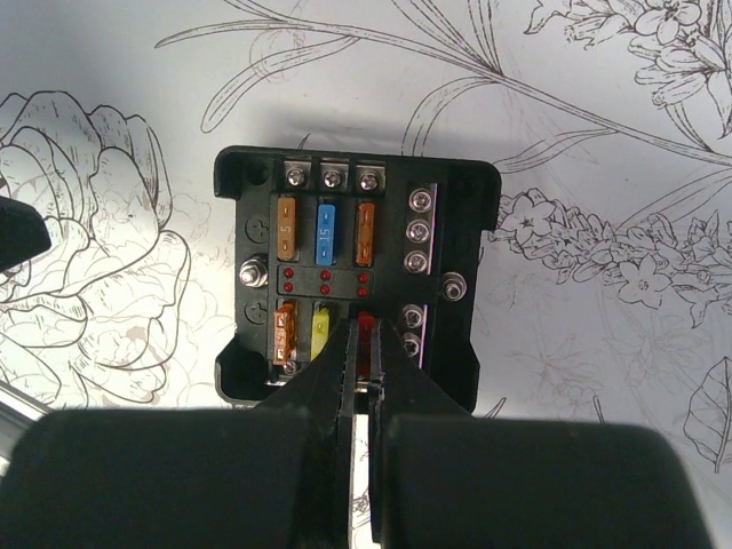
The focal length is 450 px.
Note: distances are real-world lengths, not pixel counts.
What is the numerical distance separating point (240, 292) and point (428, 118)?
9.2cm

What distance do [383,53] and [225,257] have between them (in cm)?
9.7

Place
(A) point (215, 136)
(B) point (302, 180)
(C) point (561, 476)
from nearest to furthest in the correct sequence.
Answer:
(C) point (561, 476)
(B) point (302, 180)
(A) point (215, 136)

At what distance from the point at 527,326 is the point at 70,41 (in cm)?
20.3

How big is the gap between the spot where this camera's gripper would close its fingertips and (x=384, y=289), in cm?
1.8

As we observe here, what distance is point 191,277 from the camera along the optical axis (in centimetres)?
17.9

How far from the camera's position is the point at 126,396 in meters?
0.191

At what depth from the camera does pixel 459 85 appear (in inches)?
6.35

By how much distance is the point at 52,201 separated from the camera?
176mm

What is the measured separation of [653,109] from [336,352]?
0.145 m

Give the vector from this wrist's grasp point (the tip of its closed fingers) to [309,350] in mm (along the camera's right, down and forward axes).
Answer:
(-15, 7, 7)

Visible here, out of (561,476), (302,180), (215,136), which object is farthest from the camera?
(215,136)

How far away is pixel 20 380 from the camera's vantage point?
191 millimetres

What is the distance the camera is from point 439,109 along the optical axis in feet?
0.535

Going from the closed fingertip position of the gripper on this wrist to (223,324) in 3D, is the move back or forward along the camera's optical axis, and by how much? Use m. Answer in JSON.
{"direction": "forward", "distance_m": 0.034}

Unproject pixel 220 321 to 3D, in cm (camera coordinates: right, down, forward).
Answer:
(-6.1, 1.8, 18.2)

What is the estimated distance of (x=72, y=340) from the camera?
0.612ft

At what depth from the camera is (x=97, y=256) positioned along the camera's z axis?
179 mm

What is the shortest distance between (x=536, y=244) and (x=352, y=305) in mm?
76

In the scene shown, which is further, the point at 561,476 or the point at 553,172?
the point at 553,172

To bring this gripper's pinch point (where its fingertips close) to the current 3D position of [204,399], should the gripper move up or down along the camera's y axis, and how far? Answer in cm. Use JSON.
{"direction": "down", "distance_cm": 3.4}

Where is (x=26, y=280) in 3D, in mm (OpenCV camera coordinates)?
(-141, 1, 182)

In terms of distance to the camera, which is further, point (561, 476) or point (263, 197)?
point (263, 197)

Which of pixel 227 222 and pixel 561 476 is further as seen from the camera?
pixel 227 222

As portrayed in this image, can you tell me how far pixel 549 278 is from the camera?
174 millimetres

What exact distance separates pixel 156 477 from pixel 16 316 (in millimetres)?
203

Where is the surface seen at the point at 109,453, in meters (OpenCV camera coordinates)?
(-0.019, 0.013, 0.032)
